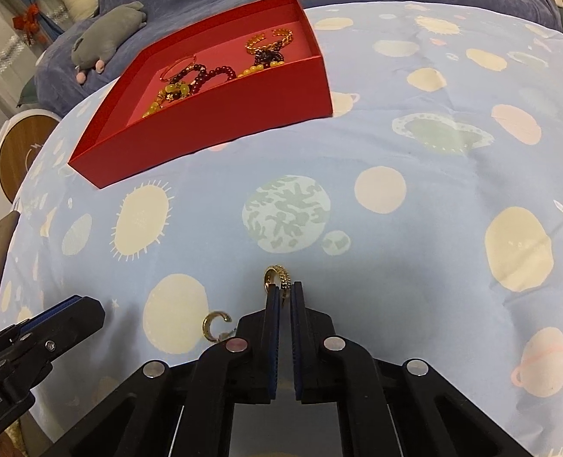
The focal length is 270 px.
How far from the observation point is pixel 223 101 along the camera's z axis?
16.1cm

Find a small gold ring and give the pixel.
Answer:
[280, 273]

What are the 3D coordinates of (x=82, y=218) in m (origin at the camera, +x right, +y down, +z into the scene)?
(-0.205, -0.010, 0.219)

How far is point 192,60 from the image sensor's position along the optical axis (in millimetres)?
309

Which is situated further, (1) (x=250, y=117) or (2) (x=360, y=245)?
(1) (x=250, y=117)

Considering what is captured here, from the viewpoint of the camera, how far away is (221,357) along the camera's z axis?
0.07m

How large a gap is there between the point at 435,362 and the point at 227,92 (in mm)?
191

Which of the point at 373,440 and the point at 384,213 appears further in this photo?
the point at 384,213

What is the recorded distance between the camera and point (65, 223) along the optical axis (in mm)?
228

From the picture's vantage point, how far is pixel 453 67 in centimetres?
17.4

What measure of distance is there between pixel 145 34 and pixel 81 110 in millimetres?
612

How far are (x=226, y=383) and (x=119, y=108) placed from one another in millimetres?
331

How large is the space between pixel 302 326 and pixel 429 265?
0.07 m

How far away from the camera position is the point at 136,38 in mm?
755

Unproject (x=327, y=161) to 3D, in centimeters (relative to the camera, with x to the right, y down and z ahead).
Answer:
(2.8, -4.1, 16.0)

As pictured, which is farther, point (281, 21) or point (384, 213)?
point (281, 21)

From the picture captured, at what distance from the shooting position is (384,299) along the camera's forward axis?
114 mm

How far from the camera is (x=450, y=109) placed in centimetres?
15.3
